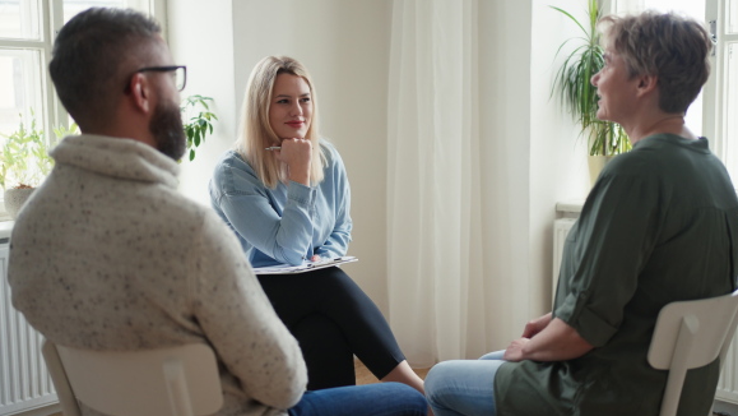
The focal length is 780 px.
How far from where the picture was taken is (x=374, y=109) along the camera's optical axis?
3592 millimetres

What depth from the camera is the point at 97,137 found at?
1214 millimetres

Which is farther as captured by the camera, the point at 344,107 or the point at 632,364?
the point at 344,107

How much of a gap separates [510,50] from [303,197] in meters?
1.29

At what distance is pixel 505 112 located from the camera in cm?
320

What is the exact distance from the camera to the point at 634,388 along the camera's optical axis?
1466mm

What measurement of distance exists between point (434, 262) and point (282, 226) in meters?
1.17

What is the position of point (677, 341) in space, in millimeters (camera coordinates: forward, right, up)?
(1400, 552, -238)

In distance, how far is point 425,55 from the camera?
10.7 ft

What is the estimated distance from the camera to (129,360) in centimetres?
116

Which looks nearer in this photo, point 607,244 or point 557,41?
point 607,244

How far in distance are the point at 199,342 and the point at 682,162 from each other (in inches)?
36.5

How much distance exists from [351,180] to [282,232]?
1305mm

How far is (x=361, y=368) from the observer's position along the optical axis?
137 inches

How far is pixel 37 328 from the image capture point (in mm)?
1255

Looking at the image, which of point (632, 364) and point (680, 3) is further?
point (680, 3)

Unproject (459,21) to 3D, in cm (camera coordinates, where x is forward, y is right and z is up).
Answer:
(318, 37, 76)

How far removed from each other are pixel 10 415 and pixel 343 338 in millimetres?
1405

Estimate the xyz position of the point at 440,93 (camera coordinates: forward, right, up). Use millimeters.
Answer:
(3236, 295, 471)

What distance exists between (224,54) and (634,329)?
211cm

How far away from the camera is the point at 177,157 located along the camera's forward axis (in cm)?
135
